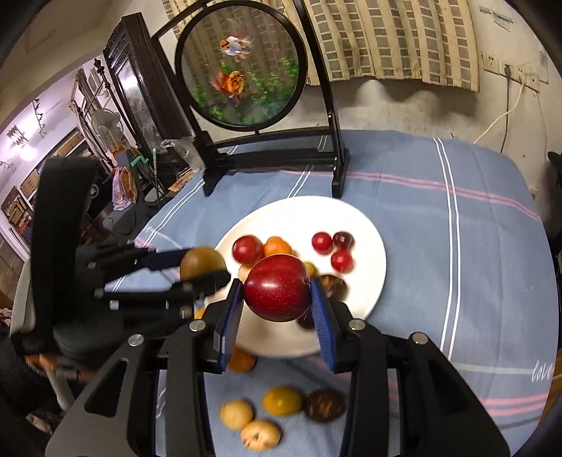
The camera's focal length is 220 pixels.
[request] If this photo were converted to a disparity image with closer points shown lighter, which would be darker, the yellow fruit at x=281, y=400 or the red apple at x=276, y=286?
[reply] the yellow fruit
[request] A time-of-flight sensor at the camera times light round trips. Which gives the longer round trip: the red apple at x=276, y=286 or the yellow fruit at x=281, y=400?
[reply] the yellow fruit
